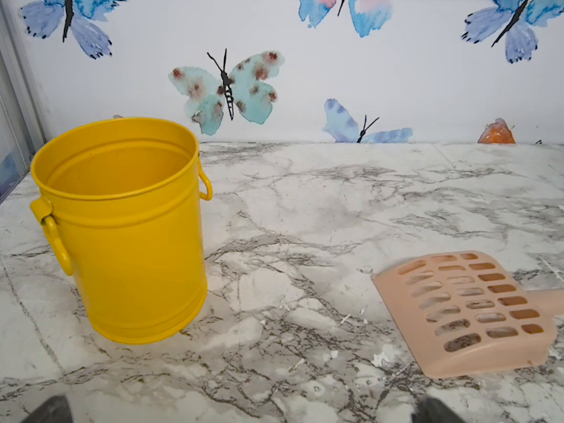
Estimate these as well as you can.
(1) Jaw opening for the yellow bucket? Roughly is fine.
Solution: approx. 9 centimeters
(2) Compare the depth of the yellow bucket and the tan scoop. Which is farther?
Solution: the tan scoop
(3) Determine the length of the yellow bucket. Roughly is fine.
Solution: approx. 14 centimeters
